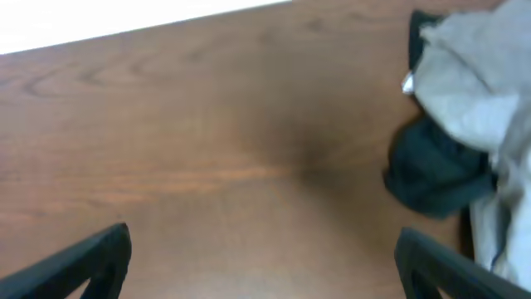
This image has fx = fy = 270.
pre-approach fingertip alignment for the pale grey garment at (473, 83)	right: 26.0 cm, up: 0.7 cm
